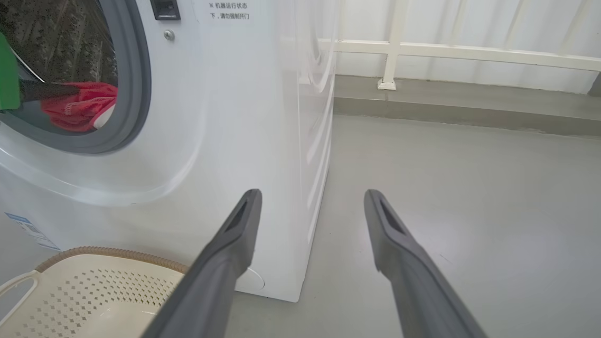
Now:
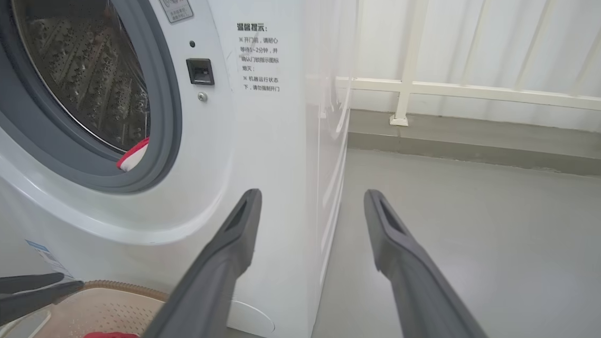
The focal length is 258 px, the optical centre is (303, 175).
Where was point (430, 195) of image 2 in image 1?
[417, 157]
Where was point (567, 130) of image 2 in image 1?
[554, 91]
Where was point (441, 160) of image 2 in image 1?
[428, 124]
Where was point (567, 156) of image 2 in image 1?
[552, 116]
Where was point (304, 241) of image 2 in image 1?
[287, 191]
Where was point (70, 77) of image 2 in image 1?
[34, 39]
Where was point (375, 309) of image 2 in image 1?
[363, 265]
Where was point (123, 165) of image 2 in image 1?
[95, 123]
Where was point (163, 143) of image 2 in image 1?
[133, 95]
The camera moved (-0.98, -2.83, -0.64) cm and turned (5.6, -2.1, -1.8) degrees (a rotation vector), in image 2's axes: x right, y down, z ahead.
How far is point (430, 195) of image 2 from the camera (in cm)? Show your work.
Same point in image 1: (417, 157)
Lens distortion: small
With the camera's turn undone = (417, 157) rotated by (-5.6, 2.1, 1.8) degrees = (428, 186)
Parallax in y = 186 - 195 = -9 px, too small to triangulate
Estimated depth ≈ 83.8 cm
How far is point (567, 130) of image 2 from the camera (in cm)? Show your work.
Same point in image 1: (554, 91)
Lens distortion: too large to triangulate
Estimated depth ≈ 107.2 cm
